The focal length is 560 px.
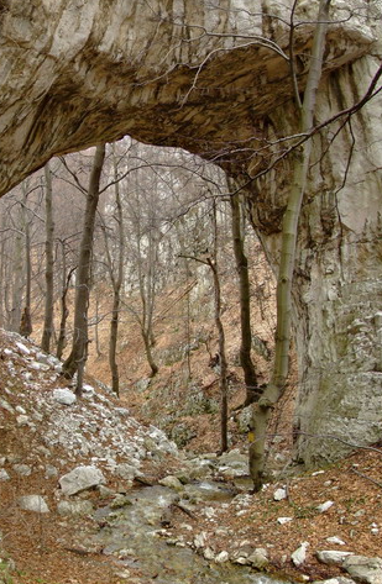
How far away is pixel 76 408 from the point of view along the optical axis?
1030 cm

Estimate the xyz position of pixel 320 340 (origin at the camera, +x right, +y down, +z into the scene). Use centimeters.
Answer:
(205, 75, 910)

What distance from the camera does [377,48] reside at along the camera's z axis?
29.6ft

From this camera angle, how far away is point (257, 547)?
610 cm

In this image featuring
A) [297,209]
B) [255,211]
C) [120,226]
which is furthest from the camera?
[120,226]

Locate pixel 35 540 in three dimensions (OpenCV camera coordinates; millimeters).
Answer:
(-1599, 2533, 5714)

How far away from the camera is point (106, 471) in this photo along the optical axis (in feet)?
28.9

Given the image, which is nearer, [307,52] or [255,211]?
[307,52]

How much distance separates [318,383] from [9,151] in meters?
5.87

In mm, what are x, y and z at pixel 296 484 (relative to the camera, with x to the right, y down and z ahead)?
(1375, 2544, 7655)

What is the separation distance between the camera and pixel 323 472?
7806 mm

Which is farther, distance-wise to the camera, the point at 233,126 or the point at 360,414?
the point at 233,126

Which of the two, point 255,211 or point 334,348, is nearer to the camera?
point 334,348

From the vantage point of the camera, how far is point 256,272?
59.9ft

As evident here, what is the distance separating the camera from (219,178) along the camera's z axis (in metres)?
15.4

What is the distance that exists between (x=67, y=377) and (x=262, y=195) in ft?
17.4

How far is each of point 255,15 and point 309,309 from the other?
4648 mm

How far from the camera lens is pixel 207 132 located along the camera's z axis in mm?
10315

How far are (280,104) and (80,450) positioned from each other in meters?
6.86

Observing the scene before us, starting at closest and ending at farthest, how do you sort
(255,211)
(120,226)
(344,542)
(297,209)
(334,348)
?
(344,542)
(297,209)
(334,348)
(255,211)
(120,226)

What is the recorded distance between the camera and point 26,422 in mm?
8726

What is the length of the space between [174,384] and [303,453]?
26.9ft

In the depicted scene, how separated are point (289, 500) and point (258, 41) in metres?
6.01
